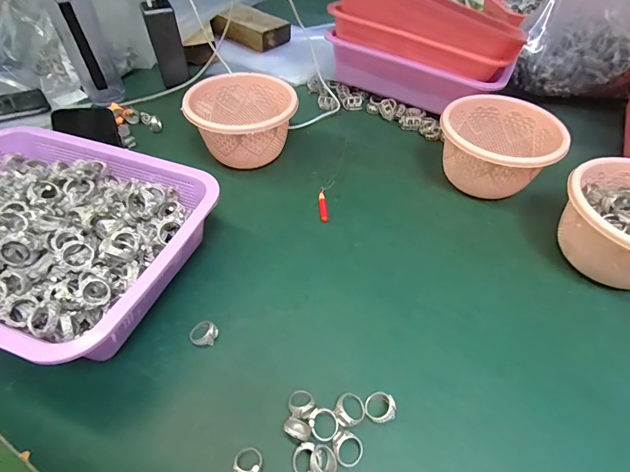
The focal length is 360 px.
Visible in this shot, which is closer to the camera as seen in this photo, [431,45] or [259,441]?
[259,441]

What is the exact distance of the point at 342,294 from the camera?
1.279 feet

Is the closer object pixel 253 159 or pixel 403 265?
pixel 403 265

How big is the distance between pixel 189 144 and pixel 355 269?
33.4 cm

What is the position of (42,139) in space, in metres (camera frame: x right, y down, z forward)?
(-0.342, -0.120, 0.448)

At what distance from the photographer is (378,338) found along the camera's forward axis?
353mm

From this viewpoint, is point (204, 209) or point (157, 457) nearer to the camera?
point (157, 457)

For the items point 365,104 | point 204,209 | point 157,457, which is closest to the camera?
point 157,457

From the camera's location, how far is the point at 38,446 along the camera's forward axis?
0.935 feet

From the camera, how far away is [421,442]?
0.962ft

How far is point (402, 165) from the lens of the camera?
0.547m

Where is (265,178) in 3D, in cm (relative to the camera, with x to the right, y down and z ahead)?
(-7.2, -8.5, 52.2)

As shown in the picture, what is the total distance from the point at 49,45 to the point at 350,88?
1.771 ft

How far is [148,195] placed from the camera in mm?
365

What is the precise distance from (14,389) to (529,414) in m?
0.440

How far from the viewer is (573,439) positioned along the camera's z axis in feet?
0.968

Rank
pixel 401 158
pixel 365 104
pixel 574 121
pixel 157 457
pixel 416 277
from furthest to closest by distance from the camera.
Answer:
pixel 574 121 > pixel 365 104 > pixel 401 158 > pixel 416 277 > pixel 157 457

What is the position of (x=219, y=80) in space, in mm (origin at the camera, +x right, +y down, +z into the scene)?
(-141, -230, 529)

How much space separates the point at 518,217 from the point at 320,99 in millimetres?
377

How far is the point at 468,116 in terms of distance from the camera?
0.516 meters

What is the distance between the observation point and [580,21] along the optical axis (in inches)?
28.81

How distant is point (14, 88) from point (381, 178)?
67.3cm

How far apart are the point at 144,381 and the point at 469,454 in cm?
28.2
